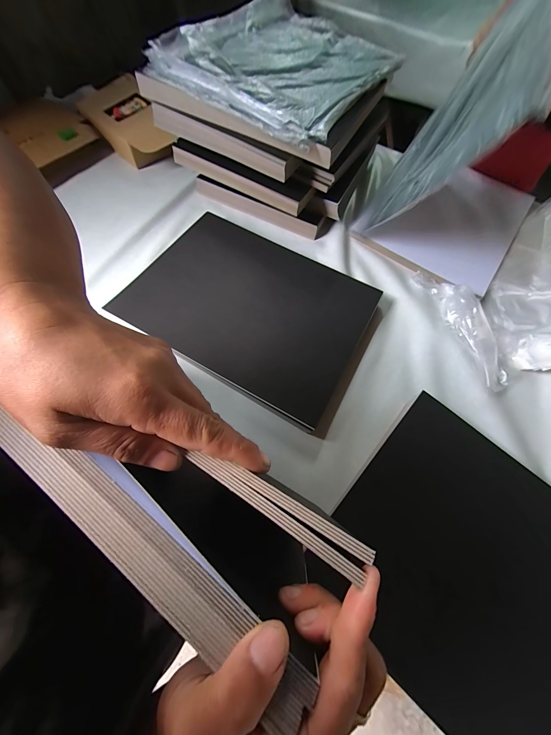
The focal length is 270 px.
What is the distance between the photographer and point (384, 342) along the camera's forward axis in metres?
0.623

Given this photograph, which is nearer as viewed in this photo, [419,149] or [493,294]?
[419,149]

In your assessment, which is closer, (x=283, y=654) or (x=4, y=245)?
(x=283, y=654)

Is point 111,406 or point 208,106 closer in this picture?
point 111,406

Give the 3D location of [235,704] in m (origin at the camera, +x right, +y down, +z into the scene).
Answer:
(-0.014, 0.122, 0.098)

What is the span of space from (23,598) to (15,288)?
0.503 ft

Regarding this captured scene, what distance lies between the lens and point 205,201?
756 mm

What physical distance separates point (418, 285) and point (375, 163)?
54.4 cm

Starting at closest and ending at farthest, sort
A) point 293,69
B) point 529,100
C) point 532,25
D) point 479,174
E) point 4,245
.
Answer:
point 4,245 < point 529,100 < point 532,25 < point 293,69 < point 479,174

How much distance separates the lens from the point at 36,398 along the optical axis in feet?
0.371

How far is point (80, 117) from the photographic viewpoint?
81.0cm

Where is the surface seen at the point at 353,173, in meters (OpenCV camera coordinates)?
(0.220, -0.545, 0.759)

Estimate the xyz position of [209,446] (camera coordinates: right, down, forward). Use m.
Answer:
(-0.033, 0.039, 0.135)

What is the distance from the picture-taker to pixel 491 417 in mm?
551

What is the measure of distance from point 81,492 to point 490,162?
115.7cm

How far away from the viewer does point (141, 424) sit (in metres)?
0.125

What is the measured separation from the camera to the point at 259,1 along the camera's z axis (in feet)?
2.267

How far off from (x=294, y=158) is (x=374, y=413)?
1.900ft

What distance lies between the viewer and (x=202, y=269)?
0.653 m

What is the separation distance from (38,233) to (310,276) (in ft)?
1.780

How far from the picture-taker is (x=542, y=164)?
2.691ft

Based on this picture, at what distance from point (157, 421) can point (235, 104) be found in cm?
72.3

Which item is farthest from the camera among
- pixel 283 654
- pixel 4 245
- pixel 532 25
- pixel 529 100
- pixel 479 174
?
pixel 479 174
